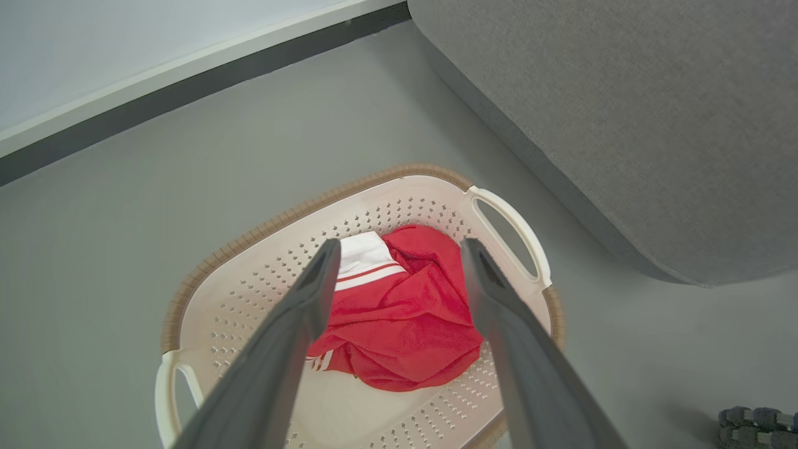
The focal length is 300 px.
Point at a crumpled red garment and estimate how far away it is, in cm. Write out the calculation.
Location: (399, 318)
Edge pixels: (382, 389), (430, 227)
Size in the image = sqrt((430 - 382)**2 + (389 - 227)**2) = 169 px
Actual size ~ 19.3 cm
Distance from the camera = focal length * actual size / size in the image = 300 * 19.3 / 169 = 34.3 cm
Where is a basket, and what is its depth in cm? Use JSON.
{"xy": [249, 240], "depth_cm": 25.6}
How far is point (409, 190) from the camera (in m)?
0.32
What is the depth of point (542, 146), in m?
0.36
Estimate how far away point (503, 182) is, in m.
0.47
